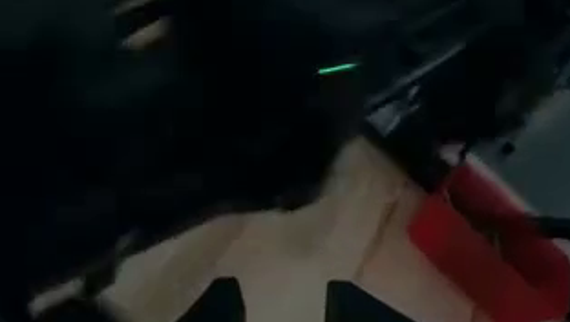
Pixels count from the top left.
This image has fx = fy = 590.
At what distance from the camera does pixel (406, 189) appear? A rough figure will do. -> 75 cm
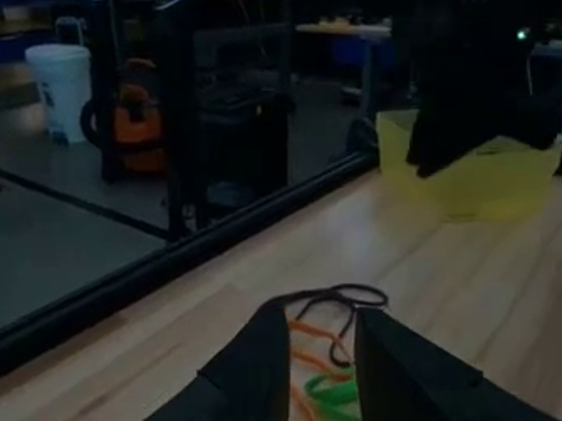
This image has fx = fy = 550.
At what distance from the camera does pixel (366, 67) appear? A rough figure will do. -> 321 cm
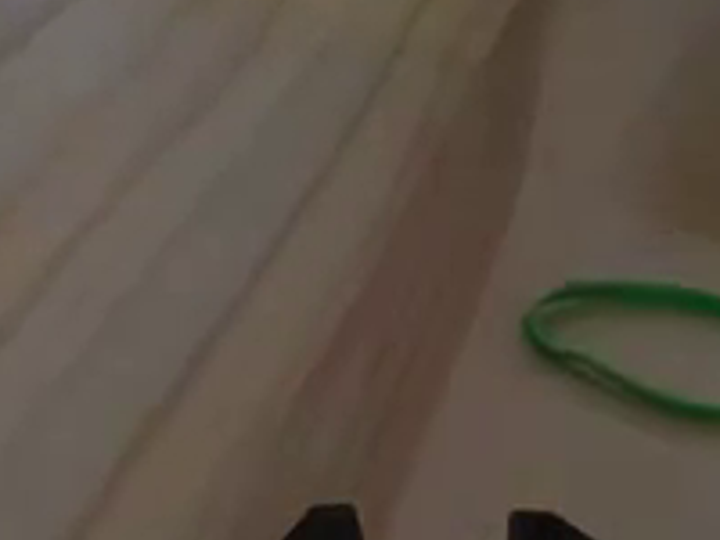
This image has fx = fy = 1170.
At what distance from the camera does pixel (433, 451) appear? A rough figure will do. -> 24 cm
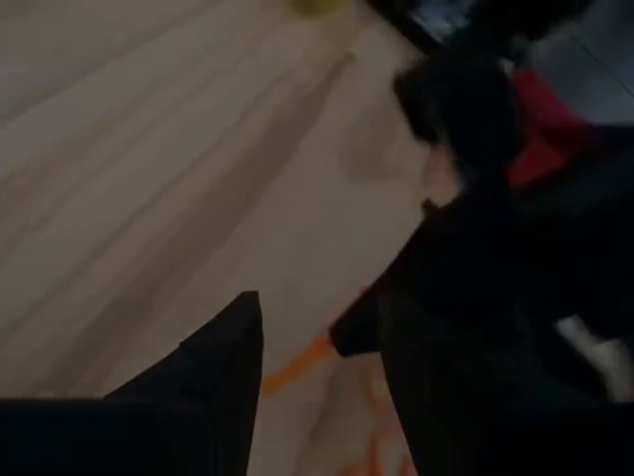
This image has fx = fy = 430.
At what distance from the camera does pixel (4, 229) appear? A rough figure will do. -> 21 cm
